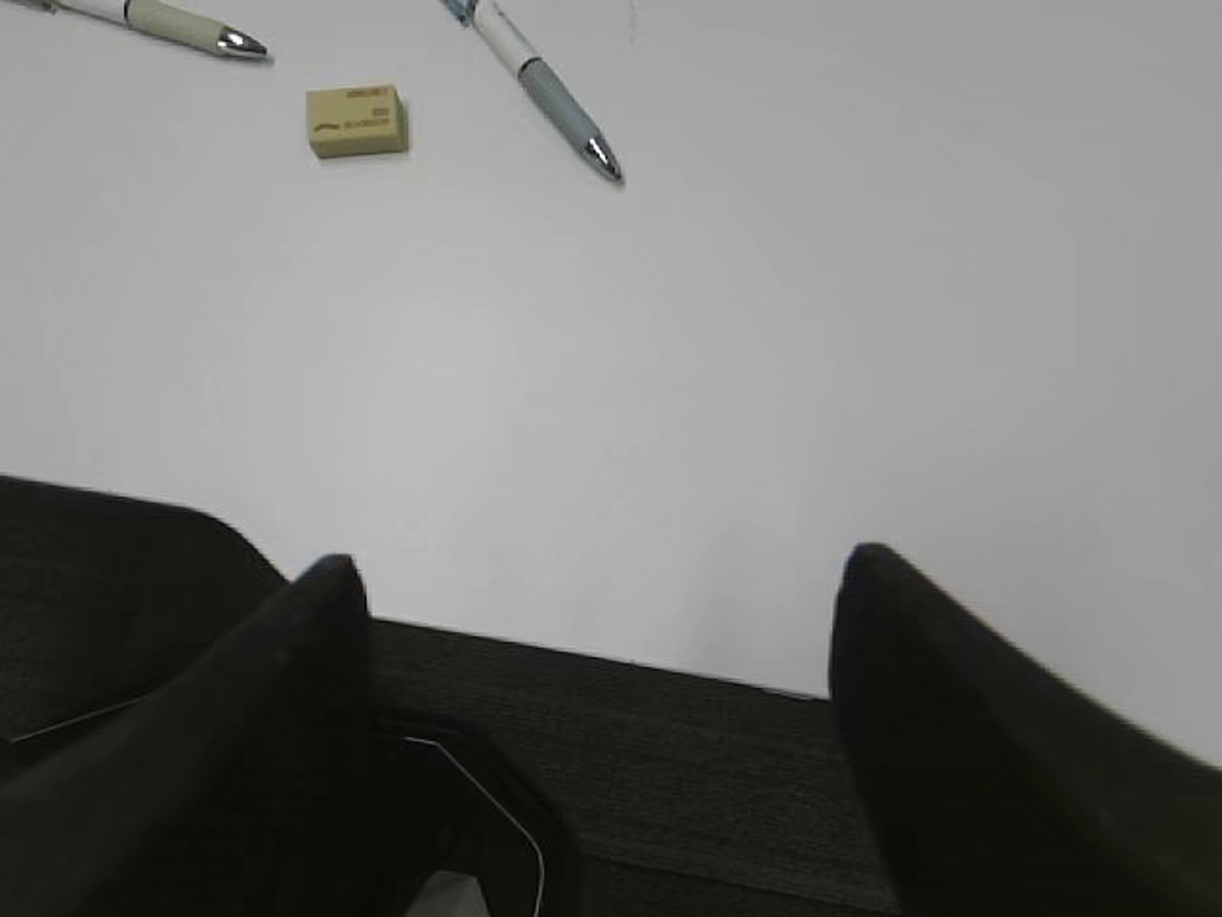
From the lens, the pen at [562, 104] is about 336 mm away.
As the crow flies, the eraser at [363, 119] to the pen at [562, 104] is 70 mm.
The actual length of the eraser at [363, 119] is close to 33 mm.
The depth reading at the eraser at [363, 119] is 333 mm.
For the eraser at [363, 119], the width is 23 mm.
